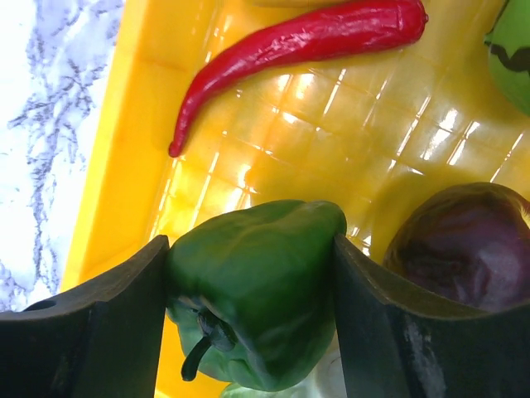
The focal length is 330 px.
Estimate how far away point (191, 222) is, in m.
0.228
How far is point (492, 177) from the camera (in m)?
0.183
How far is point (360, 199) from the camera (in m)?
0.201
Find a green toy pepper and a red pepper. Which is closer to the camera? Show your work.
Green toy pepper: at (249, 274), depth ≈ 10.2 cm
Red pepper: at (352, 28), depth ≈ 15.3 cm
Comparison: 10.2 < 15.3
Answer: green toy pepper
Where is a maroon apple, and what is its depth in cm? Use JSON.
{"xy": [462, 245], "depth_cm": 13.5}
